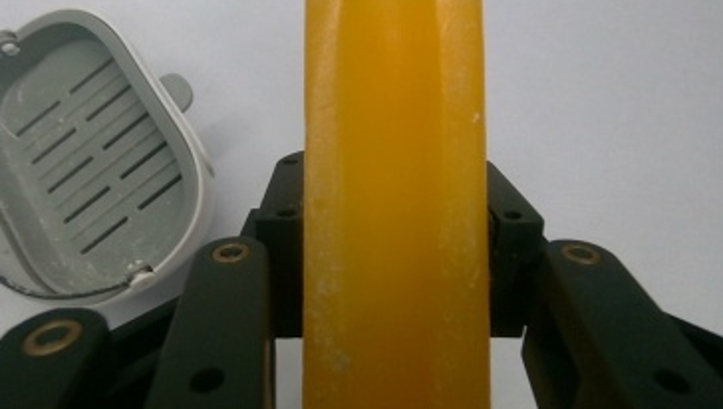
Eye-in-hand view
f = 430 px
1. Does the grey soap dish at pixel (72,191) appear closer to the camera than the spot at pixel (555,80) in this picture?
yes
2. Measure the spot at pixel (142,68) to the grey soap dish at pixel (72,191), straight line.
62 millimeters
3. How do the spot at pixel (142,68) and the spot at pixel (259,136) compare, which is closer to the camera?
the spot at pixel (142,68)
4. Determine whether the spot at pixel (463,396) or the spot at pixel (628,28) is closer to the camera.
the spot at pixel (463,396)
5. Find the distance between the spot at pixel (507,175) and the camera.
233 millimeters
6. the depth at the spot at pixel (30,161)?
187 millimeters
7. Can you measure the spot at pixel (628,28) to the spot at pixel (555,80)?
63 millimeters
